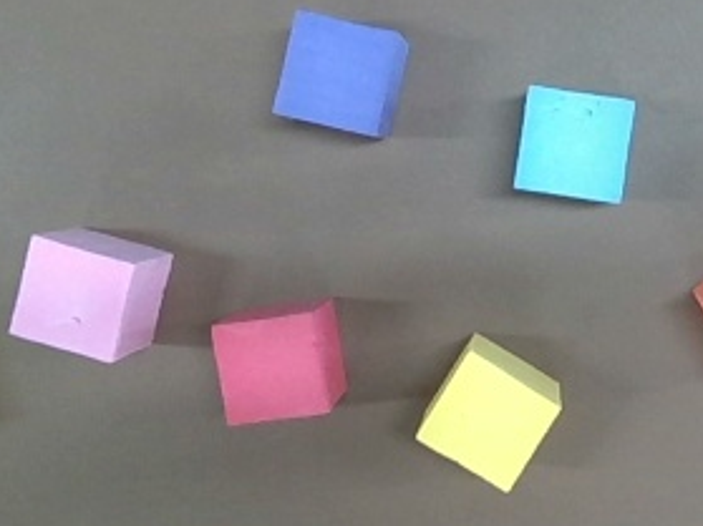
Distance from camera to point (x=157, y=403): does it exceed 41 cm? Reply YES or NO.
YES
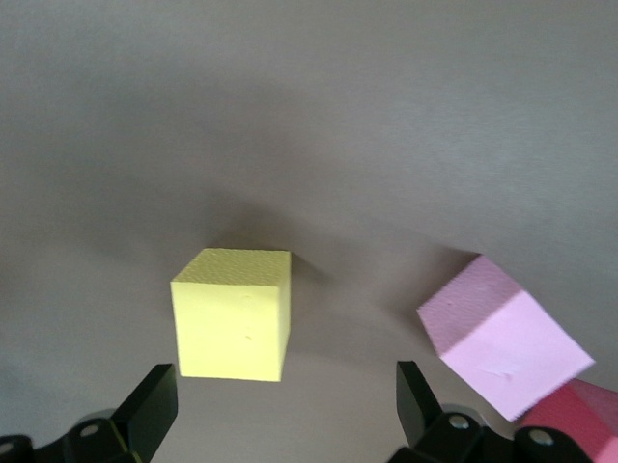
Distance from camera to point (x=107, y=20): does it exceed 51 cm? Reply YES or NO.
NO
